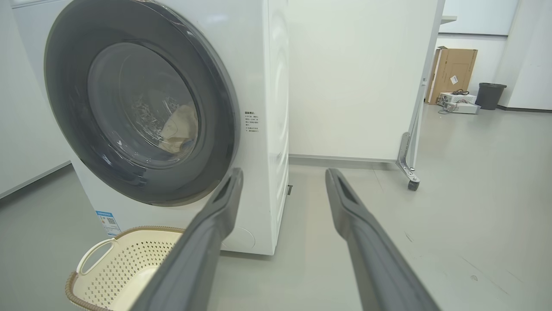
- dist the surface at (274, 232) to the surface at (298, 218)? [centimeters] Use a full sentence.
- The distance from the surface at (274, 232) to the surface at (298, 218) is 22.4 cm.
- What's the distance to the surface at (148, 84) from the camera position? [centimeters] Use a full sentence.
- The estimated depth of the surface at (148, 84) from the camera is 49.5 cm.
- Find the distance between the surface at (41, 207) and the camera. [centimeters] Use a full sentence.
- The camera is separated from the surface at (41, 207) by 85.1 cm.
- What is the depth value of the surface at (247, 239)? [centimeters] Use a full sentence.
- The depth of the surface at (247, 239) is 59.6 cm.
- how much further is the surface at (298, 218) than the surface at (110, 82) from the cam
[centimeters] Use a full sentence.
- The surface at (298, 218) sits deeper in the scene than the surface at (110, 82), by 30.8 cm.
